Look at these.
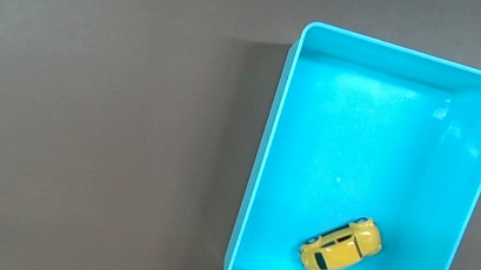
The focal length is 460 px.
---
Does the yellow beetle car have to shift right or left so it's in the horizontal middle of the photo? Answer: left
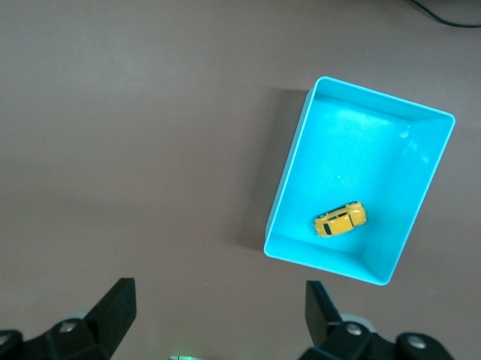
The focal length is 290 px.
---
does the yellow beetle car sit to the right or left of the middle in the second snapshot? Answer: right
